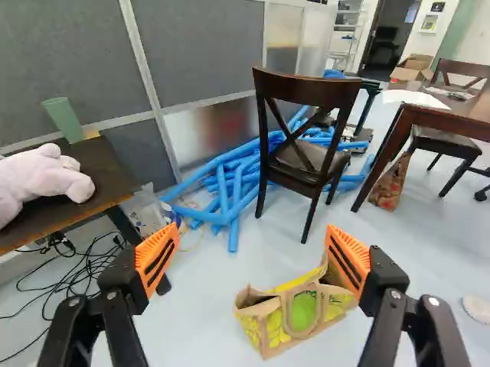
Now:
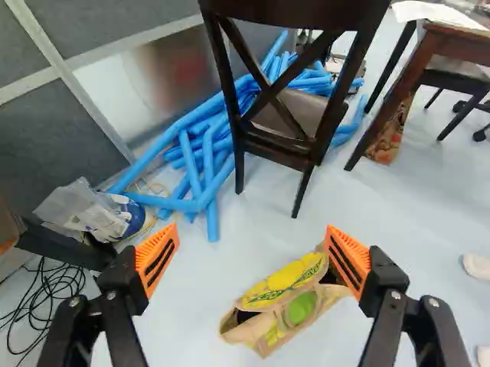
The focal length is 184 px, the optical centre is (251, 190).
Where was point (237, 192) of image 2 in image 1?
[257, 216]
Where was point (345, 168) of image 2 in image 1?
[352, 209]
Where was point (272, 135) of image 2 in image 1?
[290, 168]
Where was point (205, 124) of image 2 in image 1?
[238, 162]
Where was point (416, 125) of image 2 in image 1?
[416, 181]
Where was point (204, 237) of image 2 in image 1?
[224, 247]
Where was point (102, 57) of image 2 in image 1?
[182, 110]
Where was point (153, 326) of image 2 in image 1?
[171, 313]
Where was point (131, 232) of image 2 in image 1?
hidden
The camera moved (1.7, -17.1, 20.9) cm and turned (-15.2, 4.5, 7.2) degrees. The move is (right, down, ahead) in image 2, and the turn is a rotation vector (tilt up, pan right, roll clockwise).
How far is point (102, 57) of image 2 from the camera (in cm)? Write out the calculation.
In image 1: (182, 110)
Lens distortion: too large to triangulate
Estimated depth ≈ 71.3 cm
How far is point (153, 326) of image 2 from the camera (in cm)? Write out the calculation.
In image 1: (171, 313)
Lens distortion: small
Without the rotation = (171, 313) rotated by (15.2, -4.5, -7.2) degrees = (177, 263)
Parallax in y = 263 - 326 = -63 px
Pixels from centre = 263 - 190 = 73 px
Depth = (focal length * move down - pixels from centre * move ahead) / parallax = (184 * (-17.1) - 73 * 20.9) / (-63) = (-3146.4 - 1525.7) / (-63) = -4672.1 / (-63) = 74.2 cm
